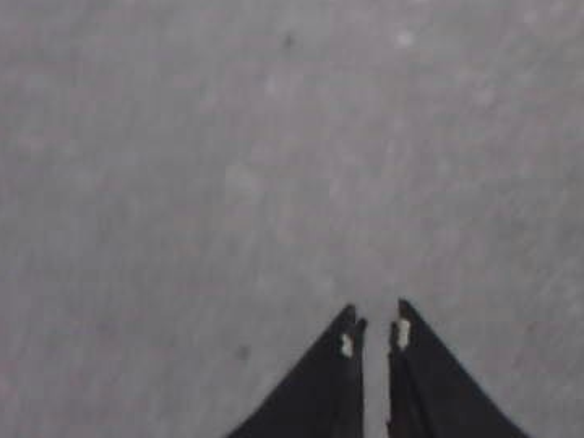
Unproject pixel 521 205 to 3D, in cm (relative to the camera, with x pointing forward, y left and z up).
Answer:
(34.9, -11.1, 0.6)

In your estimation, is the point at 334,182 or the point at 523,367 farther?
the point at 334,182

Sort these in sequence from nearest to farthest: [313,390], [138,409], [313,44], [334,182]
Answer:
[313,390], [138,409], [334,182], [313,44]

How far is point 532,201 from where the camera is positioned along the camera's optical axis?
0.350 meters

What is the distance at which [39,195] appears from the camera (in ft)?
1.139

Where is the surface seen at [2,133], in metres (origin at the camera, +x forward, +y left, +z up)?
(0.383, 0.142, 0.043)

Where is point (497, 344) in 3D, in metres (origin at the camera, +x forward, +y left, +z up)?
(0.284, -0.079, -0.049)

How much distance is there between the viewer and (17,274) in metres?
0.310

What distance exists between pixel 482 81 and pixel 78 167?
23.6 centimetres

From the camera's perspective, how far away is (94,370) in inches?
10.84

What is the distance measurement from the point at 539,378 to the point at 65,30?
1.153 feet

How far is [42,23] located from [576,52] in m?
0.345

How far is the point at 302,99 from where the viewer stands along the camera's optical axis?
0.416 metres

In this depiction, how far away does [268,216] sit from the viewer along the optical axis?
33.9cm

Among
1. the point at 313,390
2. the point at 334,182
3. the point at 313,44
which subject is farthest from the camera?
the point at 313,44

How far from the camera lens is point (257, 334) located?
0.287 m

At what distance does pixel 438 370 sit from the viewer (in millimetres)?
100

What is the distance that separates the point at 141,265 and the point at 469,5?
0.332m

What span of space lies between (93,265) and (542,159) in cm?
22.6

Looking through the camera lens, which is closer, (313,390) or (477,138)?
(313,390)

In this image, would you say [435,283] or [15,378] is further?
[435,283]

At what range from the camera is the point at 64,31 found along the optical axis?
18.37 inches

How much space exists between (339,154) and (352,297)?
3.91 inches
